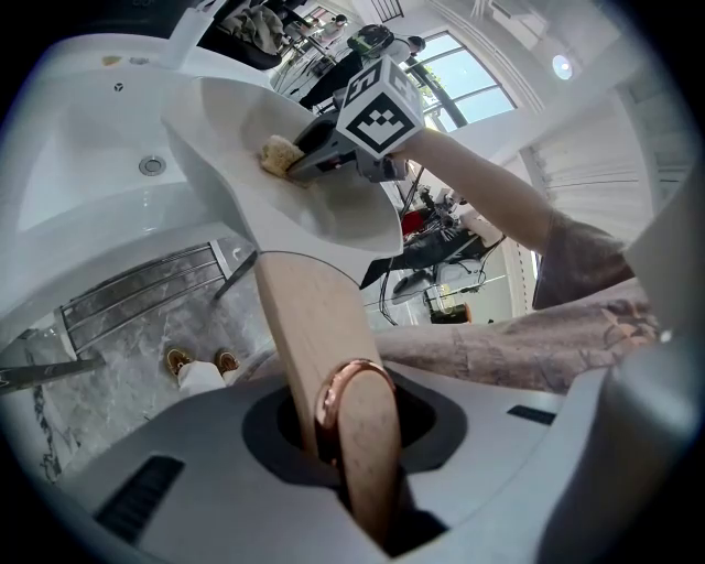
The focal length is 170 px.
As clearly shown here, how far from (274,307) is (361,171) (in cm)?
20.7

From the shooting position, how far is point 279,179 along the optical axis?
21.4cm

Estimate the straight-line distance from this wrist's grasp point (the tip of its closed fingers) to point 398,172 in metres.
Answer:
0.261

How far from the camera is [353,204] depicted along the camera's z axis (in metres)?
0.252

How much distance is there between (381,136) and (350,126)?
3.4 cm

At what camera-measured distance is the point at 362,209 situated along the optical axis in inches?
9.81

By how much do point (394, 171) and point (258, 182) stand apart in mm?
198

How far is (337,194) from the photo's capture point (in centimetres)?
25.5

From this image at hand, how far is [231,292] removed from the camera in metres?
0.819

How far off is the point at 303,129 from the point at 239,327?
37.56 inches

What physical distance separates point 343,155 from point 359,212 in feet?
0.286

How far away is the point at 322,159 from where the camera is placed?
18.1 cm

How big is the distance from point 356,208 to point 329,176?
74 mm

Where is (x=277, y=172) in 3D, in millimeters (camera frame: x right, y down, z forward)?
(-110, -158, 205)

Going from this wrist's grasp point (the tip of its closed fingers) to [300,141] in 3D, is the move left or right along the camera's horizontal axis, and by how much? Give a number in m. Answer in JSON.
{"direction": "left", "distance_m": 0.088}

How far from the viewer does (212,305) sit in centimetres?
70.9

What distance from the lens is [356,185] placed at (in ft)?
0.819

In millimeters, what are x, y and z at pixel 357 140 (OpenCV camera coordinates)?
(5, -148, 144)

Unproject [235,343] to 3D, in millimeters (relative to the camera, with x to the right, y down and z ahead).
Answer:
(-631, 334, 757)

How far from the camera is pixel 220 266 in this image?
1.990 feet
